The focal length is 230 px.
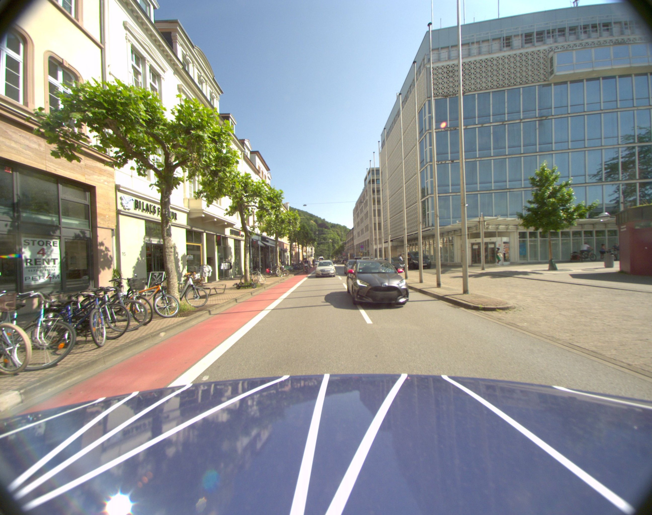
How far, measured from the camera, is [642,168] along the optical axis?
26.6 meters

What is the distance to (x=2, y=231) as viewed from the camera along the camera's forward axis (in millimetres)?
6616

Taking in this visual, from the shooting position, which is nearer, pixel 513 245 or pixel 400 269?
pixel 400 269

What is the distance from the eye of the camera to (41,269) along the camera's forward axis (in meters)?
7.60

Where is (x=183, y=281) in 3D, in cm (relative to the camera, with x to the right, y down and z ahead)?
(-498, 74, 794)

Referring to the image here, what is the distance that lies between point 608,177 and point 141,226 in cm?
4596

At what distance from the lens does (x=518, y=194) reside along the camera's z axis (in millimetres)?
28460

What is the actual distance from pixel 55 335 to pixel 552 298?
12.7 metres

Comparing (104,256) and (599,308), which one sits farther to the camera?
(104,256)

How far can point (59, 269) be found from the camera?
314 inches

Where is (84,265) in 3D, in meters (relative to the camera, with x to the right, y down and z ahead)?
(-9.64, 0.23, 9.08)

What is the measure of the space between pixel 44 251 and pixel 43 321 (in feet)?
21.6

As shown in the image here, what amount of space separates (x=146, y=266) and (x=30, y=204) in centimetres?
463

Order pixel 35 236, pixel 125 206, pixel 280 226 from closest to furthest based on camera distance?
pixel 35 236 → pixel 125 206 → pixel 280 226

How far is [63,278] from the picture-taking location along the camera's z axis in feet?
26.8

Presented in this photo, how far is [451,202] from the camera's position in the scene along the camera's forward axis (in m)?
29.2

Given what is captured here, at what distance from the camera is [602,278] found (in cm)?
1143

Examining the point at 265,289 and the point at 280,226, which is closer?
the point at 265,289

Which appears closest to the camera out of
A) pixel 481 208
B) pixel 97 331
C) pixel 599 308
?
pixel 97 331

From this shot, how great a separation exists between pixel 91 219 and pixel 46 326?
307 inches

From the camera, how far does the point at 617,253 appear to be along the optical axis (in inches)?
503

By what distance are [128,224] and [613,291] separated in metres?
20.2

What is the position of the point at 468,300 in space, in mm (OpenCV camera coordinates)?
(4735, 1364, 7686)
